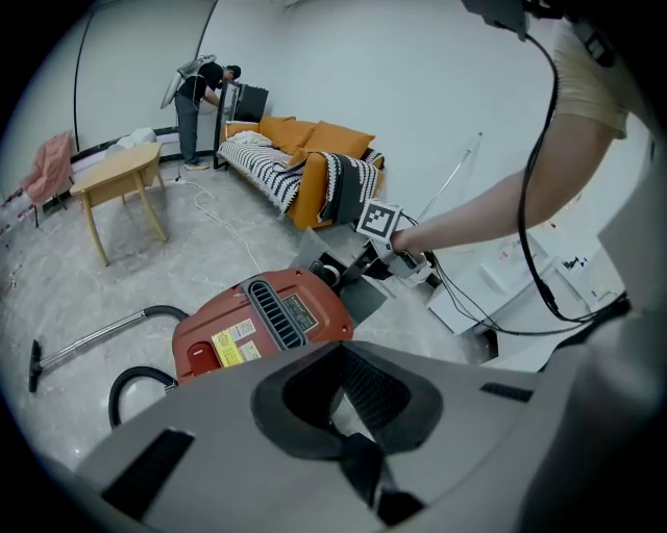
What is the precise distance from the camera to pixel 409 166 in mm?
958

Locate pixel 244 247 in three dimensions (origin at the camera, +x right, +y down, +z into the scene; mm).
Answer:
(-528, -105, 827)

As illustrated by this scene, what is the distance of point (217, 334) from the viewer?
0.164 meters

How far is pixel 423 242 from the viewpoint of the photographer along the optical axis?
0.277 metres

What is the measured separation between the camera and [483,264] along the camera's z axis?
65.9 centimetres

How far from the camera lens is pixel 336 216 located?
857mm

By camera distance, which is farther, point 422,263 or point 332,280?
point 332,280

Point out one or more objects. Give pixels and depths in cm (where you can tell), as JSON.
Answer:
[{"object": "wooden table", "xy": [119, 172]}, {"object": "orange sofa", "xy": [314, 156], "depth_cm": 60.9}, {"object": "red vacuum cleaner", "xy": [260, 323]}, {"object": "person", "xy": [203, 94]}]

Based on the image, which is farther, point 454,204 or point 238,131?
point 238,131

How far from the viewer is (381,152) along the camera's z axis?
103.6 centimetres

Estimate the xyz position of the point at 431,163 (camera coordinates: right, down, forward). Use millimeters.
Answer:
(639, -684, 858)

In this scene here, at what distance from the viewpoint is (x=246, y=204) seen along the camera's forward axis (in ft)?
3.700

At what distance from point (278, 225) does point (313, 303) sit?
977 millimetres

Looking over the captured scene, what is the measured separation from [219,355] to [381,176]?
4.117 ft

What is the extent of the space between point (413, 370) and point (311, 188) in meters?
0.773

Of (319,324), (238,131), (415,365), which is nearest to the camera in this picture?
(415,365)

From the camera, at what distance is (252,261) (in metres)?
0.780

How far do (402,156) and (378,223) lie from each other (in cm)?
105.9
